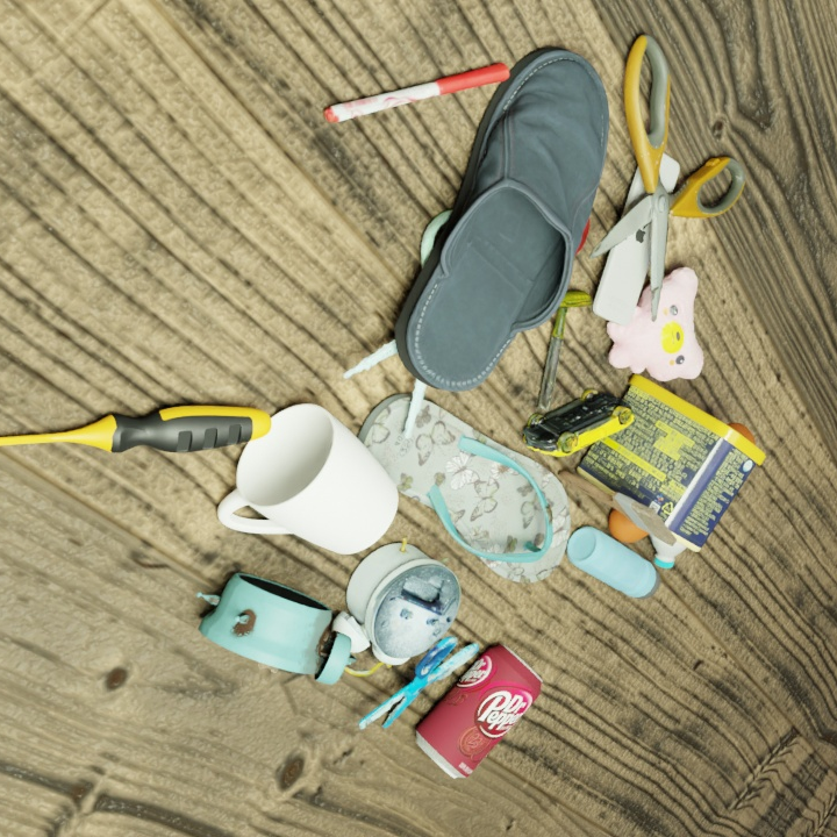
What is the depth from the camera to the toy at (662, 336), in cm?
93.3
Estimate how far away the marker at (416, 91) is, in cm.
71.9
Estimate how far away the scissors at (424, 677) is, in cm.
90.2
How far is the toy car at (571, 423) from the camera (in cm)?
91.6
